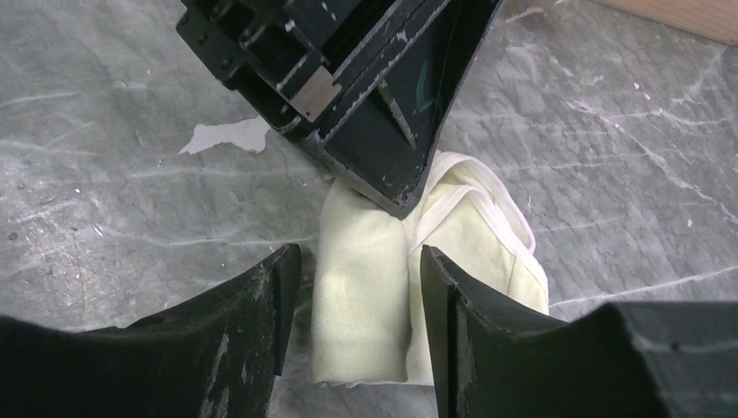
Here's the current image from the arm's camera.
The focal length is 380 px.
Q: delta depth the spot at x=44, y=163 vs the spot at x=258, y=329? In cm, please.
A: About 3.5 cm
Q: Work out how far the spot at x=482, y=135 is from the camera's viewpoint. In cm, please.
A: About 19.7 cm
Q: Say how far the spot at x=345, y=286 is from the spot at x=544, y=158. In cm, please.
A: About 13.9 cm
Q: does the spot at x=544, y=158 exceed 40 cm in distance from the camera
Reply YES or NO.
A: NO
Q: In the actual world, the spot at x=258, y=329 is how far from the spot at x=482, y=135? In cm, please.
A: About 14.8 cm
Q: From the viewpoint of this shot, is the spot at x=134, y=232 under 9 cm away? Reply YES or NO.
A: NO
